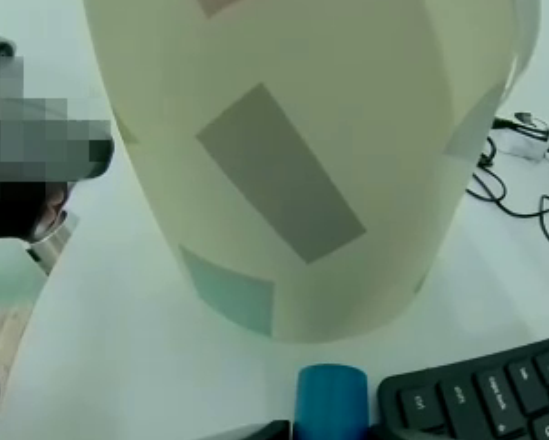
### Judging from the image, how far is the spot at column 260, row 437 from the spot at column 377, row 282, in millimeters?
Roughly 75 millimeters in a straight line.

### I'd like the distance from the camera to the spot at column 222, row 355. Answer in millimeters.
I'd estimate 132 millimeters.

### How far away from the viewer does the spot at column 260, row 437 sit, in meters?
I'd estimate 0.075 meters.

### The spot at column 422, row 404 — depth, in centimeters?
The depth is 8.2 centimeters.

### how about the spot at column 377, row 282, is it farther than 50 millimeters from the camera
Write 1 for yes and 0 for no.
1

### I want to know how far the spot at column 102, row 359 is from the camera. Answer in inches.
Somewhere near 5.5 inches.

